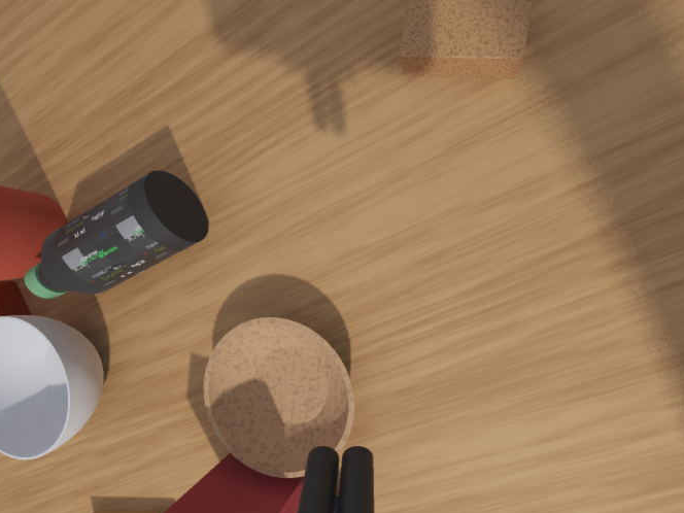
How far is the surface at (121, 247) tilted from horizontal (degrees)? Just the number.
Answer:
35
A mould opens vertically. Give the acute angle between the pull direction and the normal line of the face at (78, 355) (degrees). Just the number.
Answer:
77
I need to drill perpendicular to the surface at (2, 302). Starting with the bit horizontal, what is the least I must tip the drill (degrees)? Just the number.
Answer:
0
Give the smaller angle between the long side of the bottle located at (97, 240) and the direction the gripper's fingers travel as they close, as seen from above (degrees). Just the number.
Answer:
23
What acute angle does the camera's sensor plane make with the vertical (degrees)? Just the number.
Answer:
73
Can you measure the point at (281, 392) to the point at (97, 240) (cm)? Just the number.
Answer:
17.5
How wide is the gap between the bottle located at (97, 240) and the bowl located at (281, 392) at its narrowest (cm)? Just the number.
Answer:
7.2
